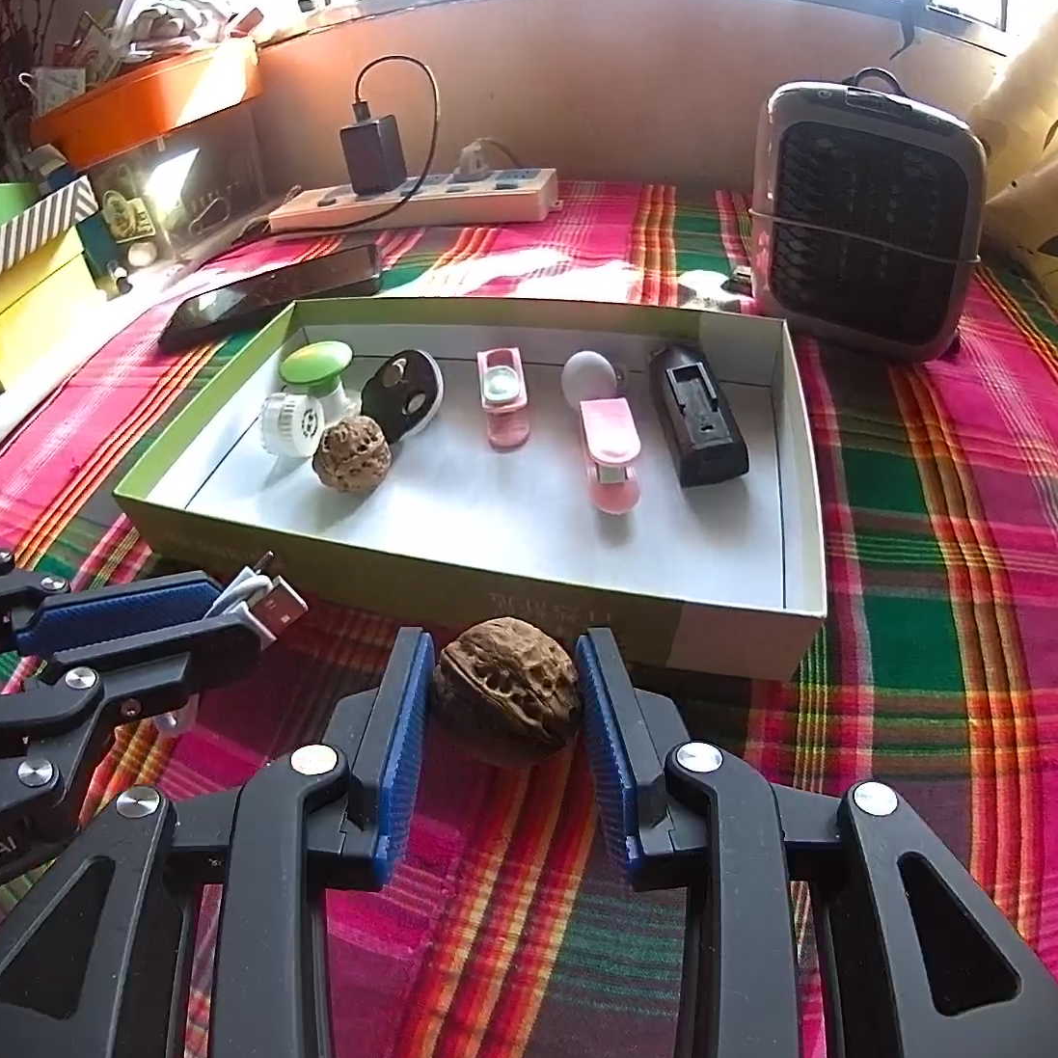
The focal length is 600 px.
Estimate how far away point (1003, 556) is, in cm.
16.5
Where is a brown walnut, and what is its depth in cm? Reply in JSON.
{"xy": [504, 687], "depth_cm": 10.4}
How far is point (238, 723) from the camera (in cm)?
16.4
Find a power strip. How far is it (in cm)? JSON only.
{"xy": [521, 195], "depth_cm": 40.8}
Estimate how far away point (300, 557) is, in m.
0.174
